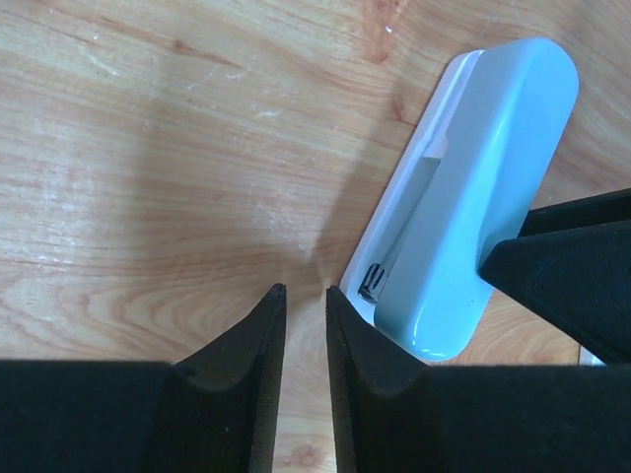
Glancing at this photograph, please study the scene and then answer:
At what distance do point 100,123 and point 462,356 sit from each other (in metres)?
0.17

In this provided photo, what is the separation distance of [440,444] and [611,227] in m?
0.10

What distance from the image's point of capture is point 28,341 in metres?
0.12

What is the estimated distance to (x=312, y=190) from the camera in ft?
0.49

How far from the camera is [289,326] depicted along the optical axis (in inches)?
6.16

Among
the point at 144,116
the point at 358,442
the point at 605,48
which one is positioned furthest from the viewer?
the point at 605,48

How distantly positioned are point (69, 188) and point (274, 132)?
0.06 meters

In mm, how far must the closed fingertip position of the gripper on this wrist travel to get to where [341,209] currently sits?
33

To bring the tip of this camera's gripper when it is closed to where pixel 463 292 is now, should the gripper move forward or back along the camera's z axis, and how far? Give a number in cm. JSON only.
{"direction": "back", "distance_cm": 2.5}

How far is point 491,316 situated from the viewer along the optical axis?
0.19 metres

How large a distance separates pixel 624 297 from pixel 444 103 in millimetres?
80

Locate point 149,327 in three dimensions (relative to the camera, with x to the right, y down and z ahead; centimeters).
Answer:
(-5.4, 3.0, 13.7)

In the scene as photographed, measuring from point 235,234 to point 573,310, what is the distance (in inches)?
3.96

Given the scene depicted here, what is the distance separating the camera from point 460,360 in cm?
19.3

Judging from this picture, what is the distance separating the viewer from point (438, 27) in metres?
0.15

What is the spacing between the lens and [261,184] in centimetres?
14.1

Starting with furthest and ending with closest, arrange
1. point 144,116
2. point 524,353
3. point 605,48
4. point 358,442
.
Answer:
point 524,353 → point 605,48 → point 144,116 → point 358,442

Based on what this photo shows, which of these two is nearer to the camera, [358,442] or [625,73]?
[358,442]

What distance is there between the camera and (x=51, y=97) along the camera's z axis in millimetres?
114

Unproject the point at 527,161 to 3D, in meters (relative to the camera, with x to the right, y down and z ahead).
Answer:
(0.063, -0.022, 0.128)

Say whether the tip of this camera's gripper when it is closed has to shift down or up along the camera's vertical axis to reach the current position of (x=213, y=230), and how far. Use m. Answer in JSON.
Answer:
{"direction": "up", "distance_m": 0.022}

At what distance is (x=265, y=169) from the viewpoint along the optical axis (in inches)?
5.53

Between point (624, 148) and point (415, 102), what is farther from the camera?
point (624, 148)

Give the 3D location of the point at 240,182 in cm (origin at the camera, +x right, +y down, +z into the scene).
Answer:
(-2.5, -1.7, 13.8)

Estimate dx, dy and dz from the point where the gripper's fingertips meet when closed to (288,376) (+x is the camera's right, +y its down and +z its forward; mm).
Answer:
(-6, 33, 12)

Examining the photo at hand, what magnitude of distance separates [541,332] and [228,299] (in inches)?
6.15

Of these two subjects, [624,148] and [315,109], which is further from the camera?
[624,148]
